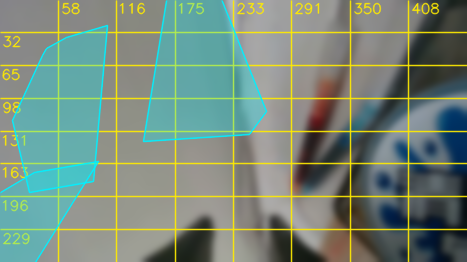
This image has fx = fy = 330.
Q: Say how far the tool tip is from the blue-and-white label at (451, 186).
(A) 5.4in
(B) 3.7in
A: B
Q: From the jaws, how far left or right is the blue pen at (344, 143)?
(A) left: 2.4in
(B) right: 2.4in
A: B
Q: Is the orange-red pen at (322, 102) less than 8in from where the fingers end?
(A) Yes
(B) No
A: A
